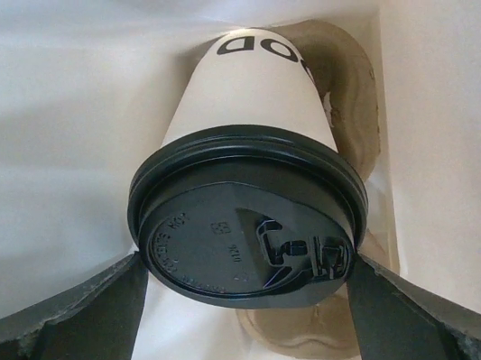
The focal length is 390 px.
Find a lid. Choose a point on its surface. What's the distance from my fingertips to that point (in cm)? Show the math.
Where the fingertips would meet: pixel (245, 261), depth ≈ 15.0 cm
Lid: pixel (247, 216), depth ≈ 12.5 cm
Forward = object depth - fingertip depth = 12.5 - 15.0 = -2.5 cm
Right of the fingertips ≈ 0.1 cm
Down from the fingertips ≈ -1.7 cm
Distance = sqrt(forward^2 + right^2 + down^2) = sqrt((-2.5)^2 + 0.1^2 + (-1.7)^2) = 3.0 cm
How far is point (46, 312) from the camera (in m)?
0.089
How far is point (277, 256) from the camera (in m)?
0.134
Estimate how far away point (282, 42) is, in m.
0.216
